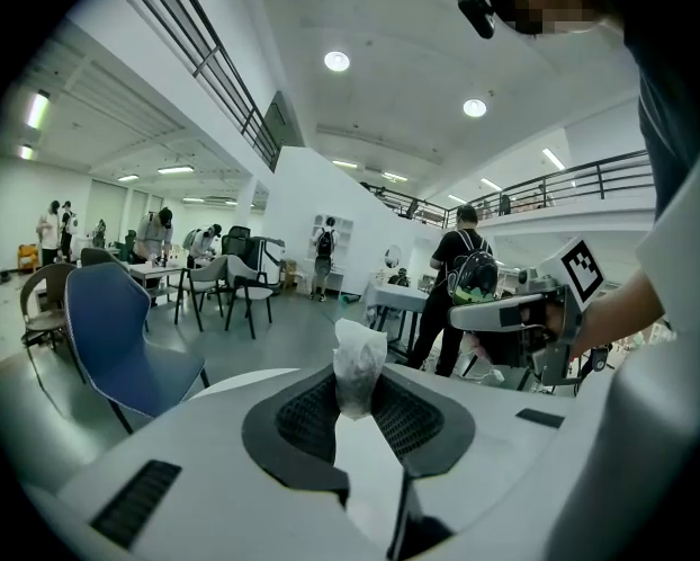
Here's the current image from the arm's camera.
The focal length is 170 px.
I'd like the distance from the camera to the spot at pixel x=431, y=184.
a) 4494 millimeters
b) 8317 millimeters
b
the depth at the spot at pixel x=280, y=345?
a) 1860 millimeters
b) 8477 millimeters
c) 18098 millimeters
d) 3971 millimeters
a
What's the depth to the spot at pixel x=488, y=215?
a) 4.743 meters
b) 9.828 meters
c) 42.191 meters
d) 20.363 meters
a
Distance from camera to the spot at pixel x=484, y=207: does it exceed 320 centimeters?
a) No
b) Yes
b
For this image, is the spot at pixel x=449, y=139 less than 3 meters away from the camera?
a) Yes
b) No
b
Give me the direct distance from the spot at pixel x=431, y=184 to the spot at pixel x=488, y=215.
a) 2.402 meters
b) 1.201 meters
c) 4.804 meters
c
